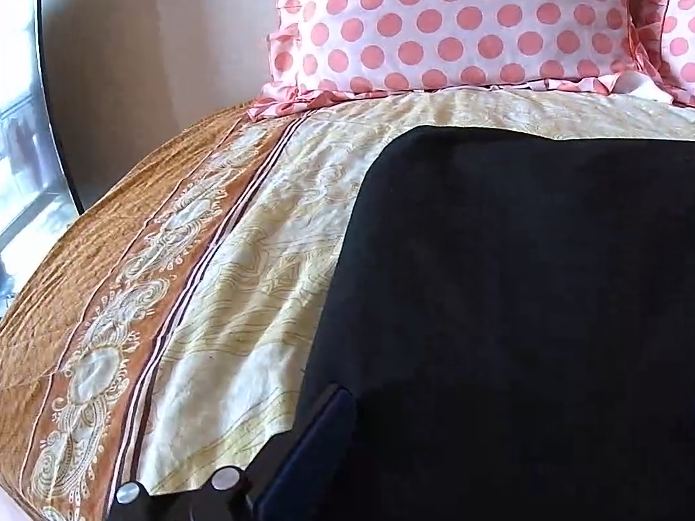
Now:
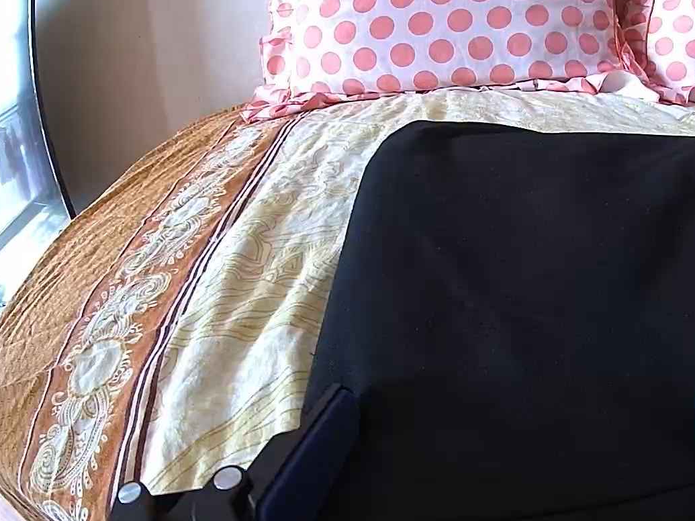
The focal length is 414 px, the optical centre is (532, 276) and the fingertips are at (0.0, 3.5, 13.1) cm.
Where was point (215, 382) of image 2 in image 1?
[207, 398]
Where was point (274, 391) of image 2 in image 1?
[264, 412]
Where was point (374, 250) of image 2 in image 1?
[372, 260]
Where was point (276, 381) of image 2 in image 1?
[266, 401]
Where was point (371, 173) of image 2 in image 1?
[372, 179]
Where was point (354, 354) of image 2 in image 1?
[349, 366]
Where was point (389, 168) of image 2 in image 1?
[390, 174]
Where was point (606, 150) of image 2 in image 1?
[616, 156]
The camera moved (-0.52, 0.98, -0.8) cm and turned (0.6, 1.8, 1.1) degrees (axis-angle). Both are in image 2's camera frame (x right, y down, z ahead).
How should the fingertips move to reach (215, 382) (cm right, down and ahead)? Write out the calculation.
In image 1: (207, 398)
Lens distortion: too large to triangulate
Depth ≈ 12.1 cm
Right of the camera ≈ -12.3 cm
Down from the camera ≈ 4.1 cm
Offset = (right, down, depth) - fingertips = (-12.3, 4.1, 12.1) - (0.0, 3.5, 13.1) = (-12.3, 0.6, -1.0) cm
Would the fingertips close on that exact spot? no
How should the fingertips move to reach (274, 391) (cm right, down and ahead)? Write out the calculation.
In image 1: (264, 412)
Lens distortion: too large to triangulate
Depth ≈ 12.1 cm
Right of the camera ≈ -9.1 cm
Down from the camera ≈ 4.1 cm
Offset = (right, down, depth) - fingertips = (-9.1, 4.1, 12.1) - (0.0, 3.5, 13.1) = (-9.1, 0.6, -1.0) cm
Would the fingertips close on that exact spot? no
